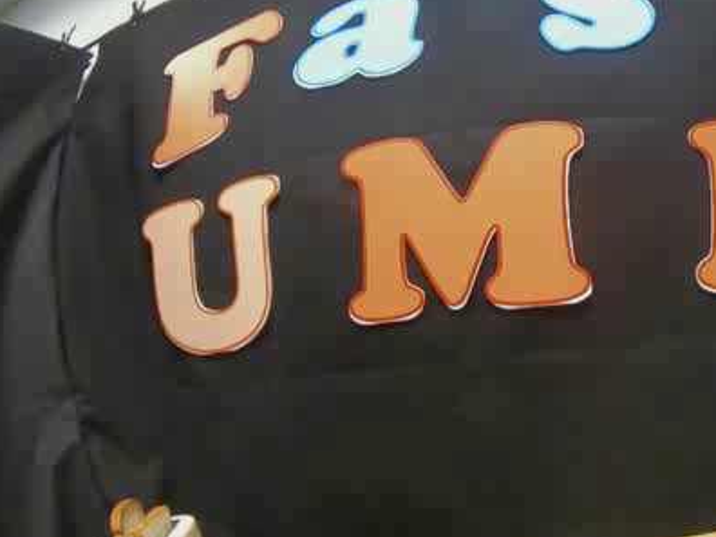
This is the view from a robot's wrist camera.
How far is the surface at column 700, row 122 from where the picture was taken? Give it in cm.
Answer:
71.1 centimeters.
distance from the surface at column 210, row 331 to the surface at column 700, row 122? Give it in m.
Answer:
0.774 meters.
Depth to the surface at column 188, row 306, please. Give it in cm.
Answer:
91.6 centimeters.
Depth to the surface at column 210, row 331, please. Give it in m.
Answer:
0.902 meters.
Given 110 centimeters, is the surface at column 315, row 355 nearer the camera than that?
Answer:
Yes.
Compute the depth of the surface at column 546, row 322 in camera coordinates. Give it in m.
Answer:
0.746 meters.
